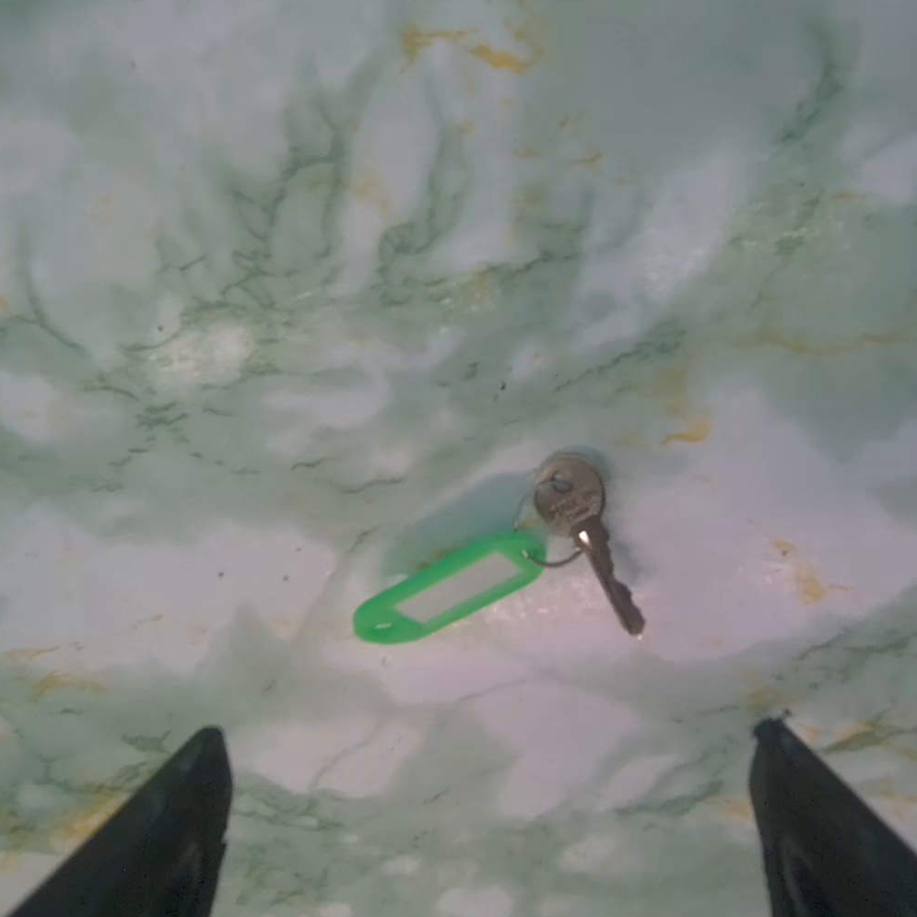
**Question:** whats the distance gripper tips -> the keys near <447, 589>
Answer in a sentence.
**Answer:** The keys near <447, 589> sits 55 mm from the gripper's fingertips.

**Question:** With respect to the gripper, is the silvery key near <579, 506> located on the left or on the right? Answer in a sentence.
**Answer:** To reach the silvery key near <579, 506>, the hand has to go right.

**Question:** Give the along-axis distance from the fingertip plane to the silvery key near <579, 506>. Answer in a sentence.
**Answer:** The fingertips would draw level with the silvery key near <579, 506> after a forward move of 52 mm.

